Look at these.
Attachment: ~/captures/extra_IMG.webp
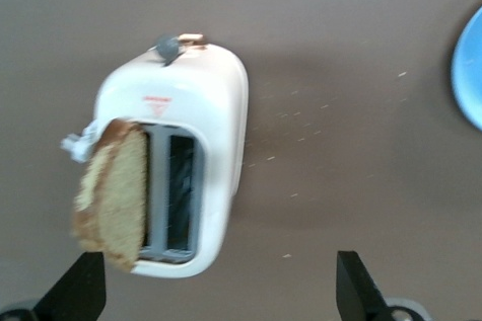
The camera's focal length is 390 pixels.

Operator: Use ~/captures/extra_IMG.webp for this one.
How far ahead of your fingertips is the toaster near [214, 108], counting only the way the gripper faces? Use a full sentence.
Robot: The toaster near [214, 108] lies ahead of the gripper tips, along the gripper axis, by 186 mm.
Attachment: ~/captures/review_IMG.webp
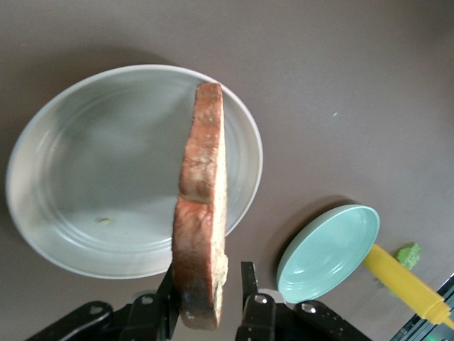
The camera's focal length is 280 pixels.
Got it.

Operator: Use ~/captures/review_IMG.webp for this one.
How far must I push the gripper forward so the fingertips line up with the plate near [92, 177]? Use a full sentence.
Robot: Along where the gripper points, the separation between its tips and the plate near [92, 177] is 63 mm.
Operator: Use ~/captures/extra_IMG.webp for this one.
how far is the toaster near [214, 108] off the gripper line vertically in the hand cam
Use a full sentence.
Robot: Relative to where the jaws point in the wrist view, the toaster near [214, 108] is 49 mm up.
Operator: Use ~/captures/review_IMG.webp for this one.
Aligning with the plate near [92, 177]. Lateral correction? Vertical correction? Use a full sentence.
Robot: Centering the claw on the plate near [92, 177] means moving it 101 mm to the left and 53 mm up.
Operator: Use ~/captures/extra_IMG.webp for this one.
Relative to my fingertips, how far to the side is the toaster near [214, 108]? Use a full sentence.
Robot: The lateral move that lines the hand up with the toaster near [214, 108] is 18 mm to the left.
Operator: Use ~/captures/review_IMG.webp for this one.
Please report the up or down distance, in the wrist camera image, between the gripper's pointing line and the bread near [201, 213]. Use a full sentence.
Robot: In the tool frame, the bread near [201, 213]'s up/down displacement from the approach line is 50 mm up.
